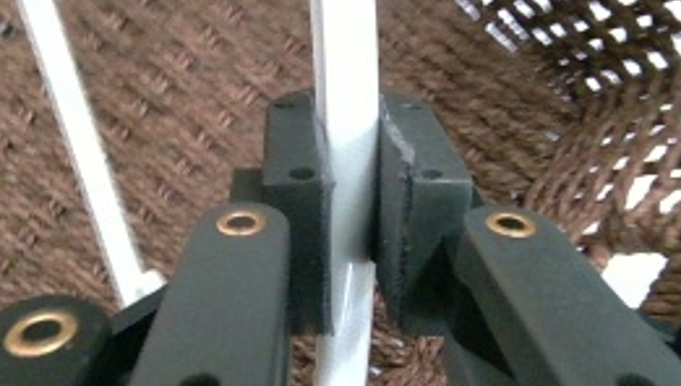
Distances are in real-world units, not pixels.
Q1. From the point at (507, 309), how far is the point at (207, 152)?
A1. 16.5 cm

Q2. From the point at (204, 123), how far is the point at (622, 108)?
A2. 16.3 cm

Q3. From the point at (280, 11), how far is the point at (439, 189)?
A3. 16.5 cm

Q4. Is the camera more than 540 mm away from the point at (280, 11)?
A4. no

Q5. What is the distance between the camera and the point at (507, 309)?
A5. 6.8 cm

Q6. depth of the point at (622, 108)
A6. 22.7 cm

